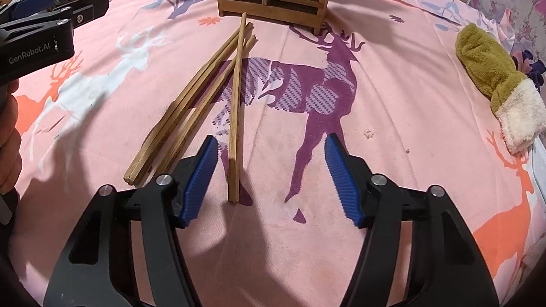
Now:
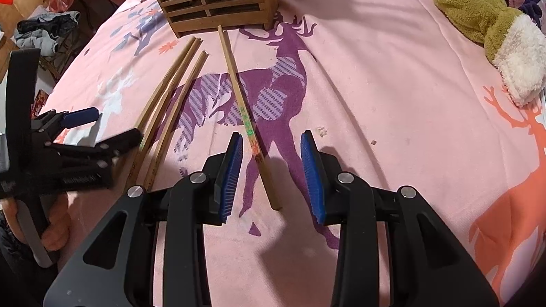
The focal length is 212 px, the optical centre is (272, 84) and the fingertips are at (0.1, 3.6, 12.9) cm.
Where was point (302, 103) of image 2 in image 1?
[351, 106]
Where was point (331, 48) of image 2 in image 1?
[376, 67]
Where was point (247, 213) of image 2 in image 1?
[293, 199]
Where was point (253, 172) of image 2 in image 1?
[304, 158]
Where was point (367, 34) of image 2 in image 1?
[402, 63]
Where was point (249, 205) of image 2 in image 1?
[297, 191]
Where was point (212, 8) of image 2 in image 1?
out of view
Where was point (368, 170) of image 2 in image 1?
[406, 171]
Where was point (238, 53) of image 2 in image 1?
[288, 47]
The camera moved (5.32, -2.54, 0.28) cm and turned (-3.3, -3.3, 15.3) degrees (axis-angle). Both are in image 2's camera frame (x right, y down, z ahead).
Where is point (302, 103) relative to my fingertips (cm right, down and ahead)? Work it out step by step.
Same point in image 1: (351, 106)
Lens distortion: too large to triangulate
Estimated depth ≈ 15.9 cm
Right of the camera = (x - centre x) * depth / focal length = (302 - 272) * 15.9 / 212 = 2.2 cm
Down from the camera = (y - centre y) * depth / focal length = (103 - 84) * 15.9 / 212 = 1.4 cm
From the fingertips = (right, down, depth) - fingertips = (2.2, 1.4, 15.9) - (0.1, 3.6, 12.9) = (2.1, -2.2, 3.0) cm
Is that point where the fingertips would close? no
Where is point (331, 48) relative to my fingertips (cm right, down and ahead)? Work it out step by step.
Same point in image 1: (376, 67)
Lens distortion: too large to triangulate
Estimated depth ≈ 18.6 cm
Right of the camera ≈ 5.4 cm
Down from the camera ≈ -3.2 cm
From the fingertips = (right, down, depth) - fingertips = (5.4, -3.2, 18.6) - (0.1, 3.6, 12.9) = (5.3, -6.8, 5.7) cm
Is that point where the fingertips would close? no
